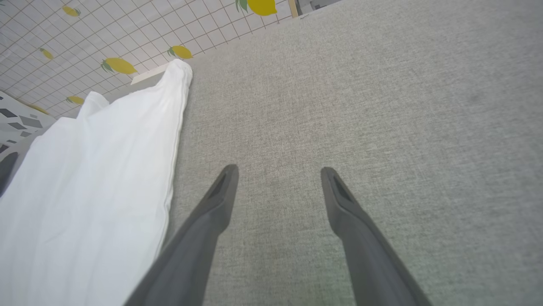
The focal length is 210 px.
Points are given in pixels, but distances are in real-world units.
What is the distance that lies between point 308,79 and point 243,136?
0.234ft

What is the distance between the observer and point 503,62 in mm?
124

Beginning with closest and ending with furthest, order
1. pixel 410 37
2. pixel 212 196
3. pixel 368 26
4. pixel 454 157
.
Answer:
1. pixel 212 196
2. pixel 454 157
3. pixel 410 37
4. pixel 368 26

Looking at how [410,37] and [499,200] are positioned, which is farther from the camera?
[410,37]

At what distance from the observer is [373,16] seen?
191 mm

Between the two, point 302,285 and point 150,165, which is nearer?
point 302,285

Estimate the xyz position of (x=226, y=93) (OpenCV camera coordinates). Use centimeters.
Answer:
(-4.3, -5.6, 20.0)

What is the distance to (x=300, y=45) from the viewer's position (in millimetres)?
204

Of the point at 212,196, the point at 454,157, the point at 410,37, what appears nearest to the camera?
the point at 212,196

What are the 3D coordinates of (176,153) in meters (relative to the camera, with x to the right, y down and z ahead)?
(-0.079, 0.001, 0.173)

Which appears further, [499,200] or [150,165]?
[150,165]

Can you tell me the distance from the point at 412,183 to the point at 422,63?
0.302ft

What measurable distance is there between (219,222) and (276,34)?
0.227 meters

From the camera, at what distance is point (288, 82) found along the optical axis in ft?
0.583

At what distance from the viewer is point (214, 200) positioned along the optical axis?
82 mm

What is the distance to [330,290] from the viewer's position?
0.096 meters

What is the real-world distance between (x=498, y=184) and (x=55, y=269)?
0.302 m

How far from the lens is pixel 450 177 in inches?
4.04

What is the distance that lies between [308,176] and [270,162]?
2.8 cm

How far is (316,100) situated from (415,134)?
6.7cm

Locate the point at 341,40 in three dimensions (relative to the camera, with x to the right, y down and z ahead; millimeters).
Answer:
(62, -101, 187)

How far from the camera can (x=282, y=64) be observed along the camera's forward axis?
0.195 m

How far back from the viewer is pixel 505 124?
0.106 meters
